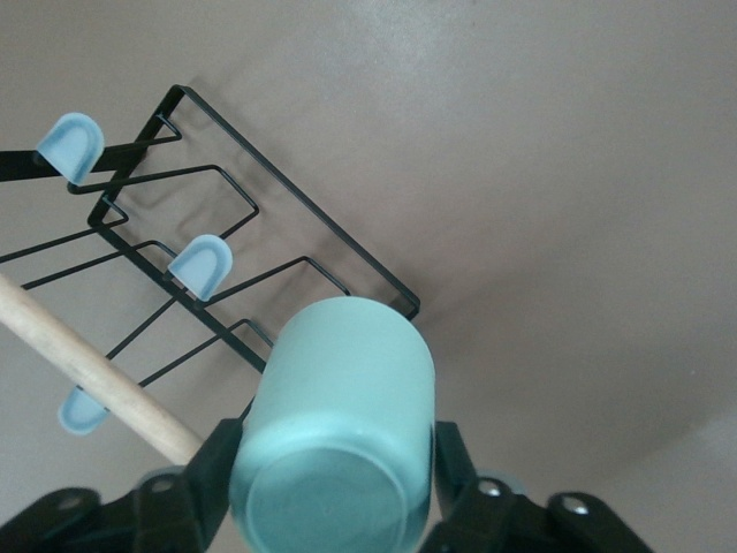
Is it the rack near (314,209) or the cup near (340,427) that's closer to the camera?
cup

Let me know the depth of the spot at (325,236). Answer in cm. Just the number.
32.4

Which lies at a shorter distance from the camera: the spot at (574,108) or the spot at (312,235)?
spot at (574,108)

